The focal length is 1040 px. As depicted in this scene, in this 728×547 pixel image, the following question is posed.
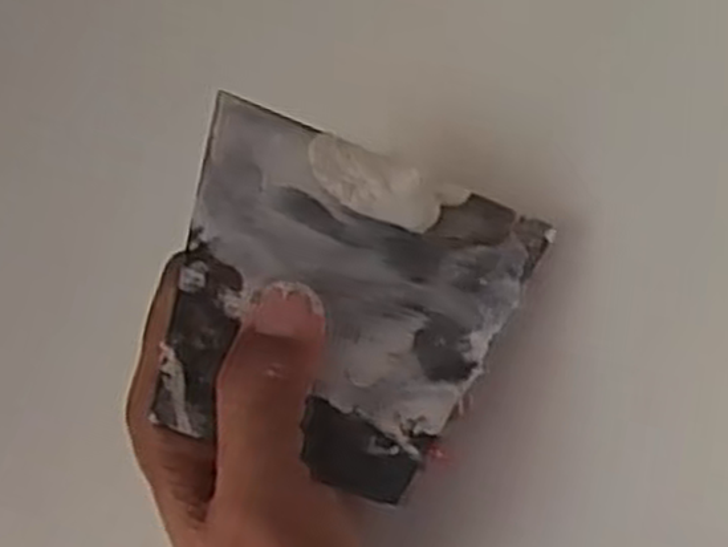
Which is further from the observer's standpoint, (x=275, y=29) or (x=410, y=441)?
(x=275, y=29)

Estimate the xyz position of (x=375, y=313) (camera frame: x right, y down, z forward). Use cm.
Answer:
(0.4, 1.2, 31.8)

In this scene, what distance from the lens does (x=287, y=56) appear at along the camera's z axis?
1.215ft

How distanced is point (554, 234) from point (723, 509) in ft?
0.384

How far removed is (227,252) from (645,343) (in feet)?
0.458

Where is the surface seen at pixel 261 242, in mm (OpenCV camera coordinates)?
(-31, -9, 315)

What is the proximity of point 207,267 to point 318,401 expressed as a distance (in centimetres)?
5.1

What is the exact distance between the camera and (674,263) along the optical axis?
1.085 ft

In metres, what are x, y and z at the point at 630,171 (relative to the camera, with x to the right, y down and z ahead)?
(0.083, -0.032, 0.321)

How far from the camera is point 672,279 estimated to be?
33.3 cm

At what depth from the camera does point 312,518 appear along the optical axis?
1.016ft

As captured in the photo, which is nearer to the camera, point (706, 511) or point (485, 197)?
point (485, 197)

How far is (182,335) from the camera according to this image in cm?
30.7

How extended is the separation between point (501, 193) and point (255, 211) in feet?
0.251

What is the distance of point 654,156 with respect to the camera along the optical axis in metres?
0.319

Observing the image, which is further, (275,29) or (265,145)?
(275,29)

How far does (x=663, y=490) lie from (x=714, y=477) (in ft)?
0.058

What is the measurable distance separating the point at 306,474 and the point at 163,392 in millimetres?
48

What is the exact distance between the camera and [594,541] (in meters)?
0.357

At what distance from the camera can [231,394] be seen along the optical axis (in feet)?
0.960

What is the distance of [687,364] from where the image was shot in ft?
1.121
